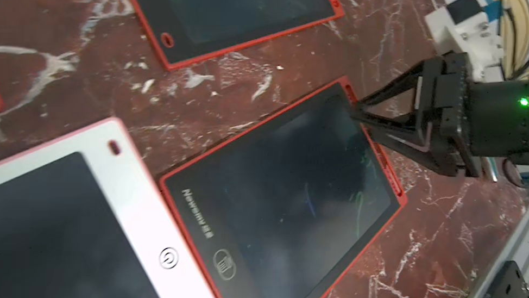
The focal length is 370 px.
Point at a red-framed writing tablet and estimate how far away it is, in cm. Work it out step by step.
Pixel: (293, 206)
Opposite edges: (247, 129), (332, 285)
Apparent span = √((332 - 247)² + (285 - 129)²) = 178 px
Actual span ≈ 14.2 cm
Depth = focal length · actual span / apparent span = 370 · 14.2 / 178 = 29.5 cm
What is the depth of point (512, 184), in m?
0.552
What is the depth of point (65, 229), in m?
0.210
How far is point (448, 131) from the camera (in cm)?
27.0
